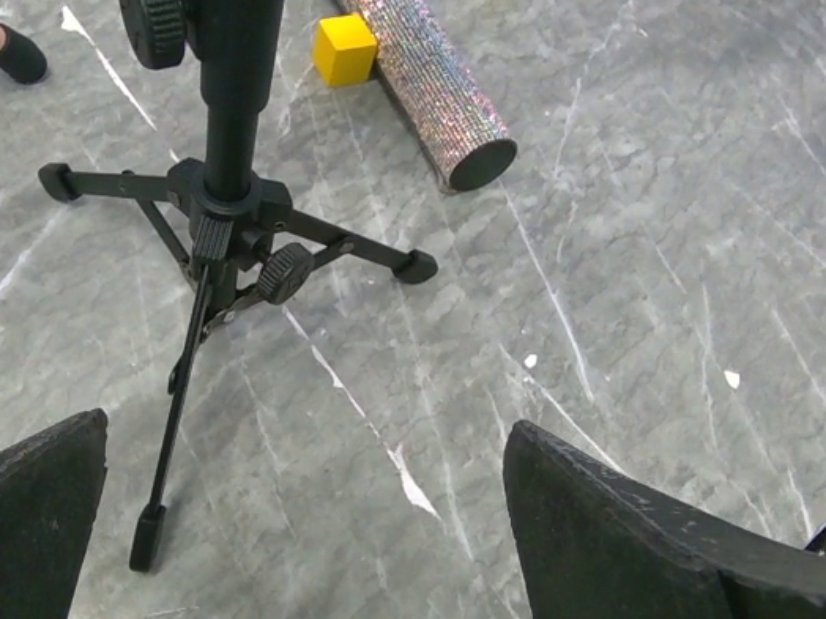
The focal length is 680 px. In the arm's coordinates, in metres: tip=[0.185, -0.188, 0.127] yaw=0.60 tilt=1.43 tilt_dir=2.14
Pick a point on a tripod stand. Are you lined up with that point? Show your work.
Tripod stand: pixel (219, 18)
Where the gripper would land if it went straight down: (249, 559)
Gap right in the picture ≈ -0.029 m
Gap up in the picture ≈ 0.083 m
Picture right, in the arm's axes = (cos(yaw), sin(yaw)) = (cos(0.60), sin(0.60)) = (0.825, 0.565)
Picture up, in the arm's axes = (-sin(yaw), cos(yaw)) = (-0.565, 0.825)
Move = gap right × picture right + gap up × picture up = -0.029 × (0.825, 0.565) + 0.083 × (-0.565, 0.825) = (-0.071, 0.052) m
Target = tip + move = (0.185, -0.188) + (-0.071, 0.052) = (0.114, -0.136) m
Distance to move = √((-0.071)² + 0.052²) = 0.088 m
Lined up (within 0.02 m)? 0.088 ≥ 0.02, so no
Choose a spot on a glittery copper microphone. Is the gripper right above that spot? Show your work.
Glittery copper microphone: pixel (457, 123)
Where the gripper would land if it went straight down: (249, 559)
Gap right in the picture ≈ 0.082 m
Gap up in the picture ≈ 0.205 m
Picture right, in the arm's axes = (cos(yaw), sin(yaw)) = (cos(0.60), sin(0.60)) = (0.825, 0.565)
Picture up, in the arm's axes = (-sin(yaw), cos(yaw)) = (-0.565, 0.825)
Move = gap right × picture right + gap up × picture up = 0.082 × (0.825, 0.565) + 0.205 × (-0.565, 0.825) = (-0.048, 0.215) m
Target = tip + move = (0.185, -0.188) + (-0.048, 0.215) = (0.137, 0.027) m
Distance to move = √((-0.048)² + 0.215²) = 0.220 m
Lined up (within 0.02 m)? 0.220 ≥ 0.02, so no
